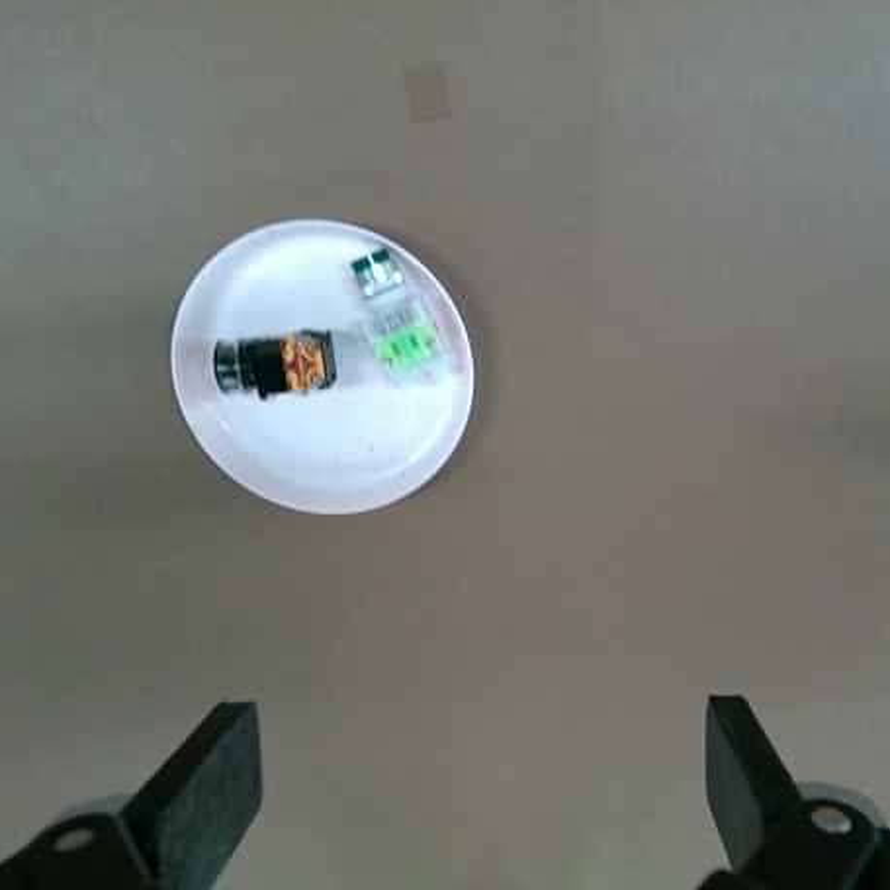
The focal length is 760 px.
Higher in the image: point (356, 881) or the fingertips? the fingertips
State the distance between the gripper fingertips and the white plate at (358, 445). 356 millimeters
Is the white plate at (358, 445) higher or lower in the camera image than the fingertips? higher
